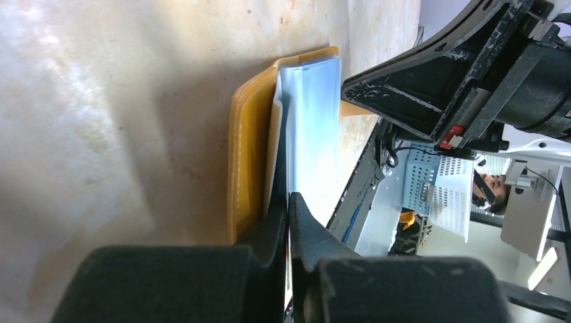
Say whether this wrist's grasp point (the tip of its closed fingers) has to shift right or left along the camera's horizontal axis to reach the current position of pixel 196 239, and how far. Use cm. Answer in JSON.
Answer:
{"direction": "left", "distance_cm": 4.0}

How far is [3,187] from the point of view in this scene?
65mm

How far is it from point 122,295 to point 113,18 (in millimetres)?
78

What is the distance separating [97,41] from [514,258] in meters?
4.32

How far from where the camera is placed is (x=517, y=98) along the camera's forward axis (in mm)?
188

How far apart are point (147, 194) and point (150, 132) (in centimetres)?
2.1

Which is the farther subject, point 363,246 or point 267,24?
point 363,246

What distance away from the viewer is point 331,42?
215 mm

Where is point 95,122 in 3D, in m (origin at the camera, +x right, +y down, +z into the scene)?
(-0.054, -0.011, 0.080)

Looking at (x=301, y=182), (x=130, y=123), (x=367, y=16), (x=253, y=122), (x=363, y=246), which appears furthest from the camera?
(x=363, y=246)

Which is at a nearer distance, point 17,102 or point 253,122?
point 17,102

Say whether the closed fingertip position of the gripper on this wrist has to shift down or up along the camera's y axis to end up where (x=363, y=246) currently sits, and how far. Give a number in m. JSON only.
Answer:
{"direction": "down", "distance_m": 0.113}

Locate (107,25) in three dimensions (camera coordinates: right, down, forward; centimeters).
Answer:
(-4.9, -3.7, 7.8)

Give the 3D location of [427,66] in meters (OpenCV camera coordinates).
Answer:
(0.095, -0.066, 0.200)

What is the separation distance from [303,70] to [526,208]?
1.11 metres

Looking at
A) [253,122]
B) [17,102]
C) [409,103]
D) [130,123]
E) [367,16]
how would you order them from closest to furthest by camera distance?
[17,102]
[130,123]
[253,122]
[409,103]
[367,16]

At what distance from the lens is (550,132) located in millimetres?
197

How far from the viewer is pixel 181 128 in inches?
4.19

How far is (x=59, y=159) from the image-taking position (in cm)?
7.3

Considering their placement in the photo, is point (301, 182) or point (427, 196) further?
point (427, 196)

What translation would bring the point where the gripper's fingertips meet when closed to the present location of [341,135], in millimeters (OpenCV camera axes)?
(48, -44, 127)

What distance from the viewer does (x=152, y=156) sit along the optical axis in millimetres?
98

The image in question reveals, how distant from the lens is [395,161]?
433 mm

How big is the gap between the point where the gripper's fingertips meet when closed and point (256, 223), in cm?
3.0

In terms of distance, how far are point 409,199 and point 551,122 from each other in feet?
2.41

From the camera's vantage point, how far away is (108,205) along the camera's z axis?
8.7cm
